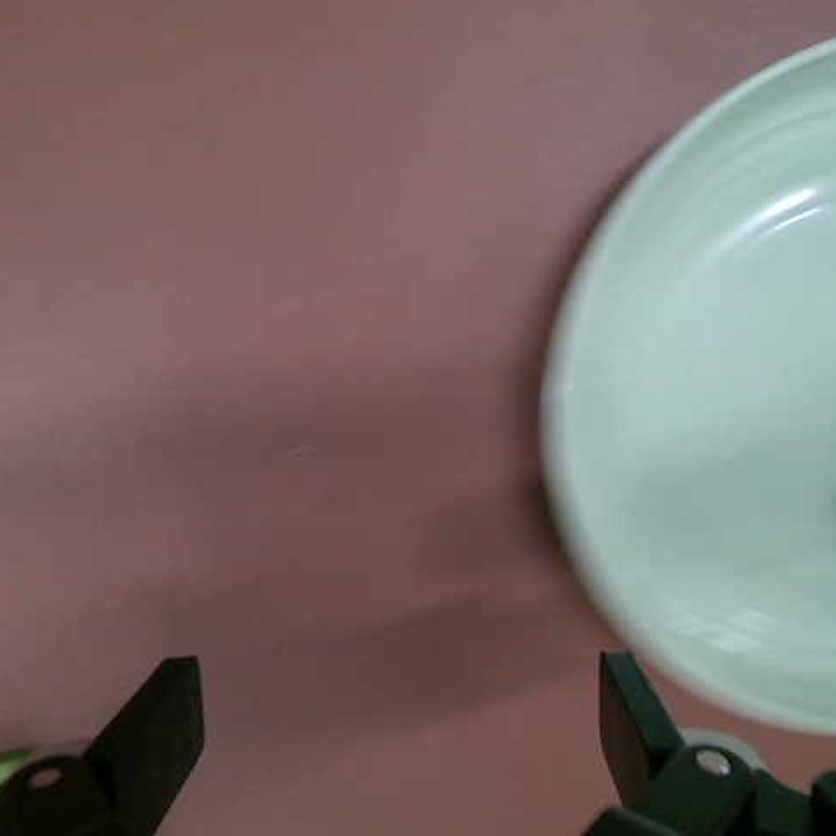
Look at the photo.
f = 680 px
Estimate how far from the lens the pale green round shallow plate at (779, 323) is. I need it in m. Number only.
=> 0.202
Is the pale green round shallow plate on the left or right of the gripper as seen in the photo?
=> right
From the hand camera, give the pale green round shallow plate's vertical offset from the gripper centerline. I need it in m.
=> up by 0.084
